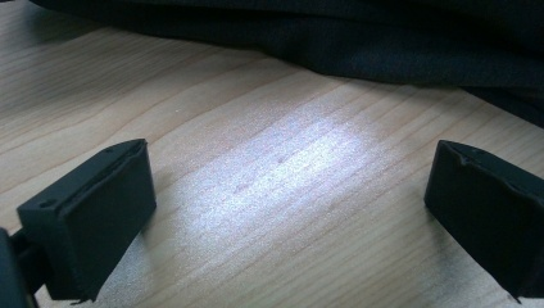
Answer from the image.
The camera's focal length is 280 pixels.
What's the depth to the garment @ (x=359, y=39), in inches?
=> Its depth is about 4.5 inches.
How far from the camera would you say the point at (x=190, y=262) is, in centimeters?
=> Roughly 9.1 centimeters.
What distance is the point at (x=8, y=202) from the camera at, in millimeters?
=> Roughly 97 millimeters from the viewpoint.
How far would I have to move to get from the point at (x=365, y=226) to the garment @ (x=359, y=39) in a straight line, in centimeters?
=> I'd say 7.5 centimeters.
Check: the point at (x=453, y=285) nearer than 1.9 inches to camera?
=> No
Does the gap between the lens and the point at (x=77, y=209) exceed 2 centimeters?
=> Yes
